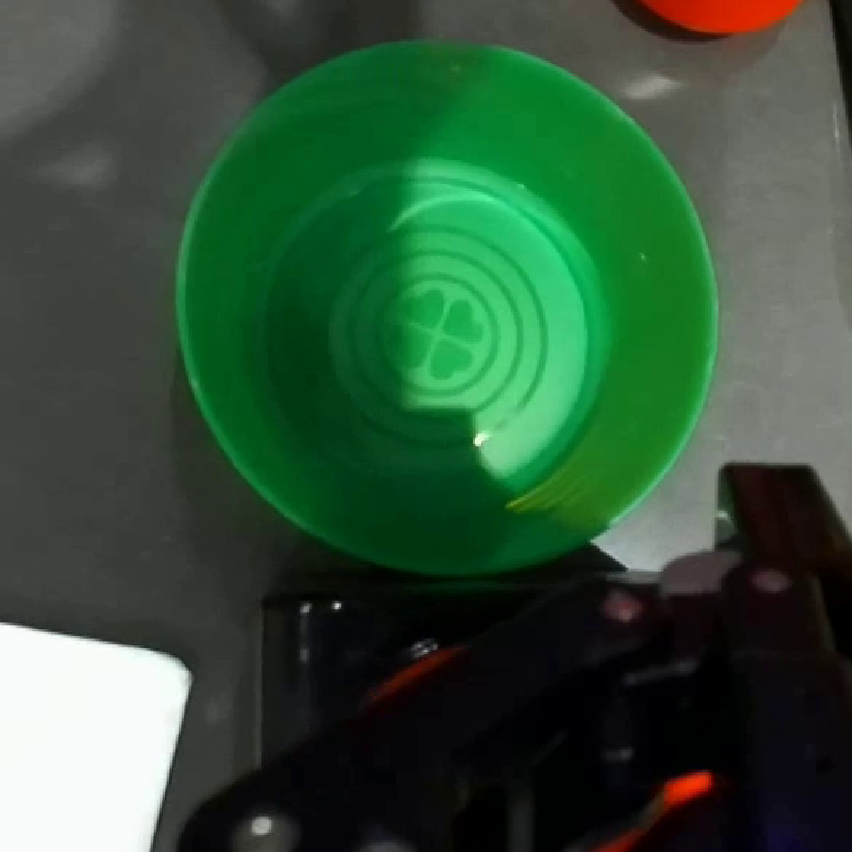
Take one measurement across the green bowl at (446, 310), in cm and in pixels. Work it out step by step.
True size ≈ 12.0 cm
Edges: (177, 297), (715, 320)
Size in the image = √((715 - 177)² + (320 - 297)²) = 538 px
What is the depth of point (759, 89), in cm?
31.4
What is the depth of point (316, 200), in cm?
26.4
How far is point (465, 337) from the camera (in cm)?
28.0
